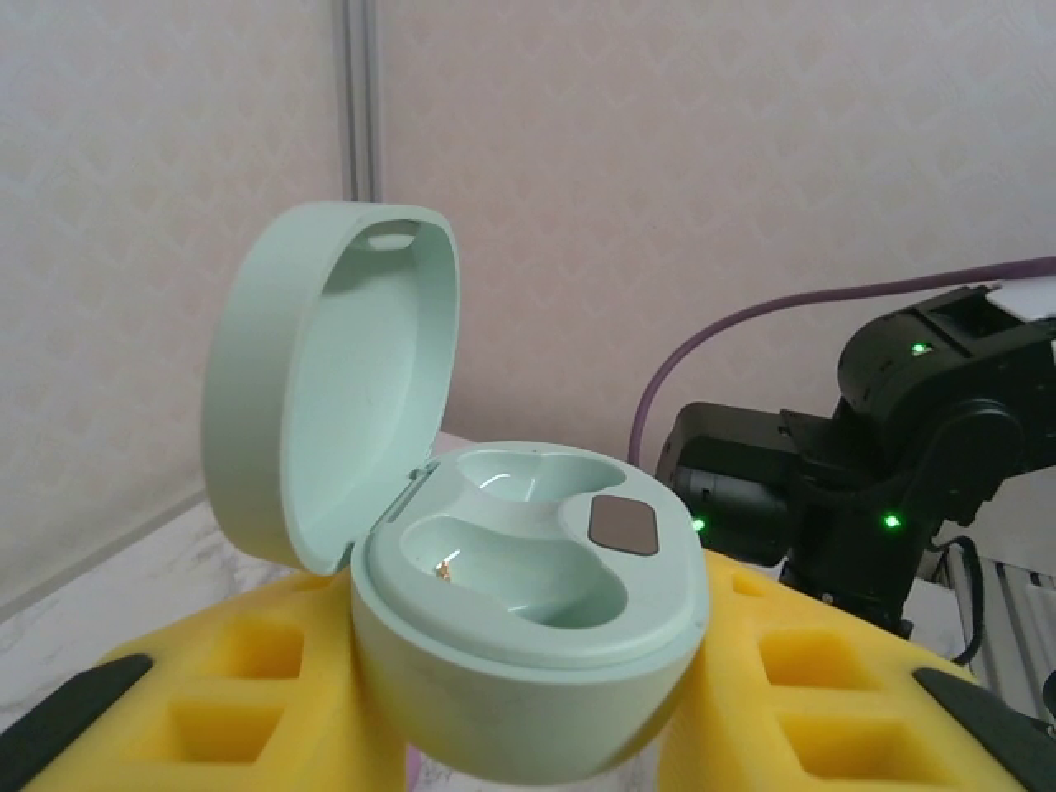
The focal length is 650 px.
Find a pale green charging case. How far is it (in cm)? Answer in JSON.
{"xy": [528, 637], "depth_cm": 6.4}
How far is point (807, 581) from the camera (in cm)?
30.0
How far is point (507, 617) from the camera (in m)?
0.066
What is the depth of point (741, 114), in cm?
59.7
